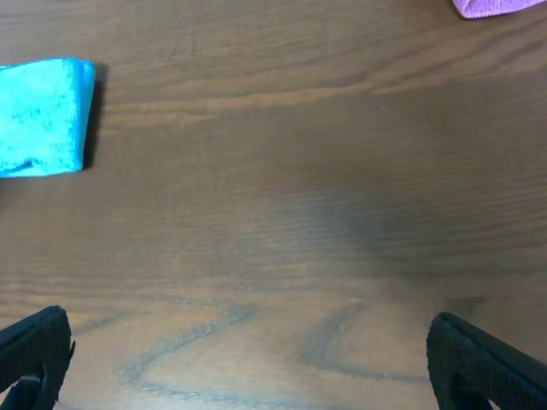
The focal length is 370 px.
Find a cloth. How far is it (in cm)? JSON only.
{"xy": [14, 132], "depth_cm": 36.3}
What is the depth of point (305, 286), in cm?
27.8
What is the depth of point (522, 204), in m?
0.266
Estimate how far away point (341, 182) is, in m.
0.302
